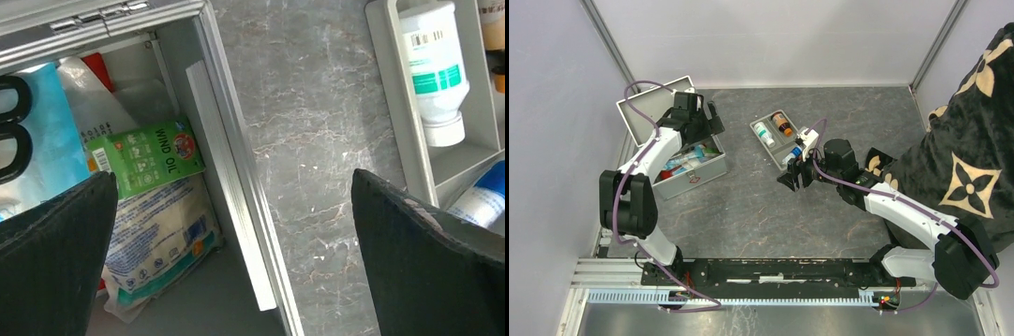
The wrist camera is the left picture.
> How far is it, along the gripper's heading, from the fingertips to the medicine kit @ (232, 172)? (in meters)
about 0.01 m
